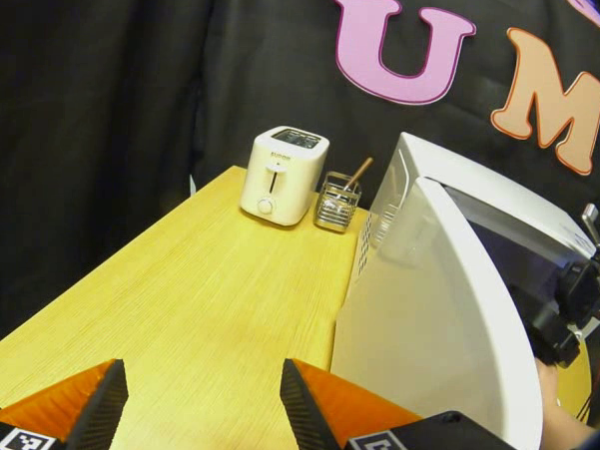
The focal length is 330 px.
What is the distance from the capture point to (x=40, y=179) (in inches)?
14.58

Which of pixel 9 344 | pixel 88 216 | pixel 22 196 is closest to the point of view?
pixel 9 344

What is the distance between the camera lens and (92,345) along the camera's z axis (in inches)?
10.18

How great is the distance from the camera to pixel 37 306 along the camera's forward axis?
429 millimetres

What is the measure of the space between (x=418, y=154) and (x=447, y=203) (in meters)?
0.167

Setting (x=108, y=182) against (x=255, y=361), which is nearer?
(x=255, y=361)

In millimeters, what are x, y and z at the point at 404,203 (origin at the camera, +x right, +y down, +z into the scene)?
(114, -26, 329)

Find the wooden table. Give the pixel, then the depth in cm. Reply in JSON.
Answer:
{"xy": [208, 302], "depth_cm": 37.9}

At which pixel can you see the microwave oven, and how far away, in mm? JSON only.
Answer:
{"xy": [467, 262], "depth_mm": 183}

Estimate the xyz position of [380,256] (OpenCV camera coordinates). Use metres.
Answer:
(0.091, 0.039, 0.346)

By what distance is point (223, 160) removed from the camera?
0.819 m

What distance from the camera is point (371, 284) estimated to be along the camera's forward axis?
0.341 metres

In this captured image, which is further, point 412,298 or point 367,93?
point 367,93

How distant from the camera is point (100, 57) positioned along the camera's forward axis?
0.387 m

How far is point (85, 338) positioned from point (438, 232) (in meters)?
0.357

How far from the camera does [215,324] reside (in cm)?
35.3

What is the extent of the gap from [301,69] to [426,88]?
0.301 m

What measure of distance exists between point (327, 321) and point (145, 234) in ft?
1.015

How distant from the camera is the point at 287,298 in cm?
43.7
